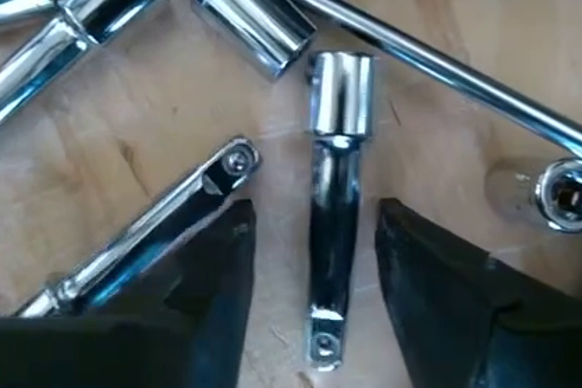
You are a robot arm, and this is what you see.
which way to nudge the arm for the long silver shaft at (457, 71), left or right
right
